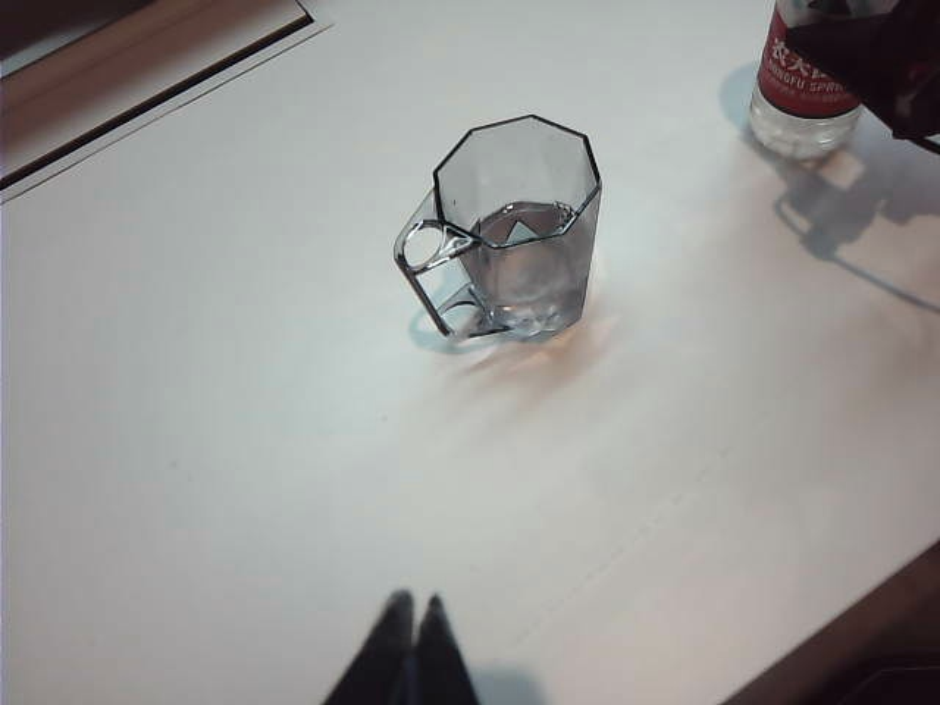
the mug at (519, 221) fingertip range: 31.9 cm
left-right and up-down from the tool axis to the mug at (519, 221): right by 2.8 cm, down by 4.1 cm
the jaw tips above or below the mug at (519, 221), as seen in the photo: below
